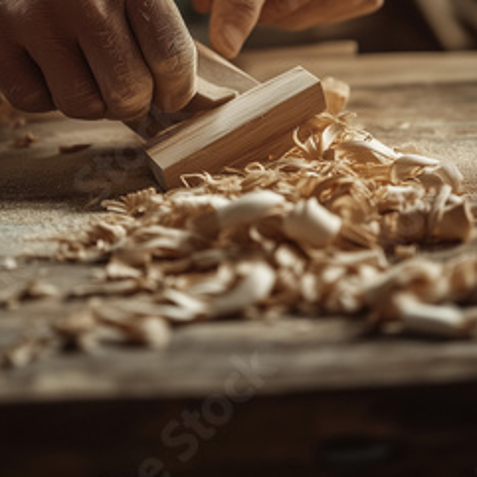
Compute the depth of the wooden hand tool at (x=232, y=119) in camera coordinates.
0.708 m

